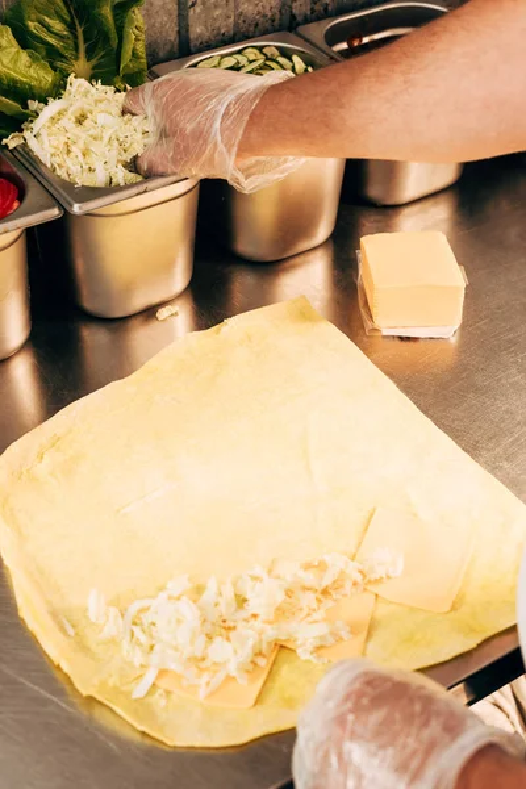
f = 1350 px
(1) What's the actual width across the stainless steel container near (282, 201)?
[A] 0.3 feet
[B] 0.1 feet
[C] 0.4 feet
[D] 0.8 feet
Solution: [C]
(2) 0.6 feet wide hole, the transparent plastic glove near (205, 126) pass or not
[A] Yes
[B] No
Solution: [A]
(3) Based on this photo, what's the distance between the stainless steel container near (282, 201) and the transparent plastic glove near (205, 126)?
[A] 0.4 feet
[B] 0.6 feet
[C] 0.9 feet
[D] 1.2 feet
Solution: [A]
